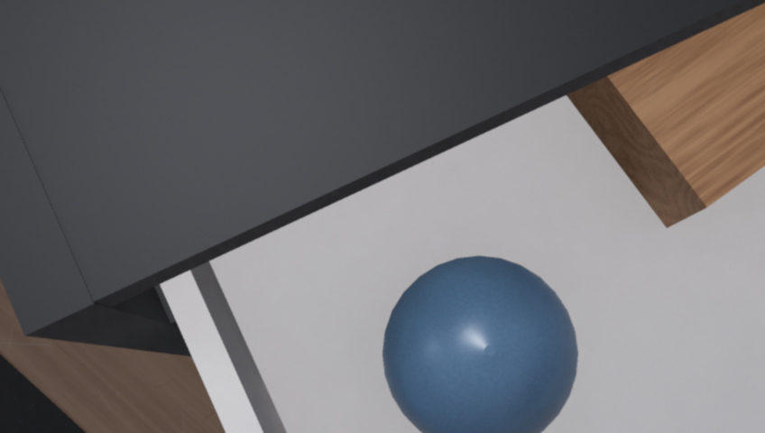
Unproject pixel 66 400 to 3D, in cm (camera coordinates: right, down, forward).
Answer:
(-19.9, 11.5, 68.0)

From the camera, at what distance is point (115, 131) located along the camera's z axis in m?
0.23

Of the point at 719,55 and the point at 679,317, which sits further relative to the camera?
the point at 679,317

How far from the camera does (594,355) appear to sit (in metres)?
0.32

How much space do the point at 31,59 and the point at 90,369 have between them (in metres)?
0.48

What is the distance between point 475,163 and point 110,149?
124 millimetres

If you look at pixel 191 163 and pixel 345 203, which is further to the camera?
pixel 345 203

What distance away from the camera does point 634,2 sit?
241mm

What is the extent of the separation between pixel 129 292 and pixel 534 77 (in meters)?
0.10

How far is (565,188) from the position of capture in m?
0.32

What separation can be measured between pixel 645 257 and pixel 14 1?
187mm

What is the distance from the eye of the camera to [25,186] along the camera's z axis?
0.23 metres

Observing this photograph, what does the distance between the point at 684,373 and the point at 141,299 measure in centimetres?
15.6

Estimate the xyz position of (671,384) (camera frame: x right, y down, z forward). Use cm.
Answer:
(8.4, 4.9, 31.4)

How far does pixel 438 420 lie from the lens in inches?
10.66

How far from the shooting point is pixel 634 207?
321mm

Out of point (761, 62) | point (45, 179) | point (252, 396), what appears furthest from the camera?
point (761, 62)

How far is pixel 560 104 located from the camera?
12.82 inches

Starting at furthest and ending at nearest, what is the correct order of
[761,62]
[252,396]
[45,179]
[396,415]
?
1. [396,415]
2. [761,62]
3. [252,396]
4. [45,179]

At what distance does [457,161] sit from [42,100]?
13.0 centimetres

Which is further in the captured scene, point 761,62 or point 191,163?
point 761,62

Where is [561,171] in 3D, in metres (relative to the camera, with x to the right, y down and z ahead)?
(0.053, -0.013, 0.323)

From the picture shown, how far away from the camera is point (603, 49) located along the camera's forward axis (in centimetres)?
23.9
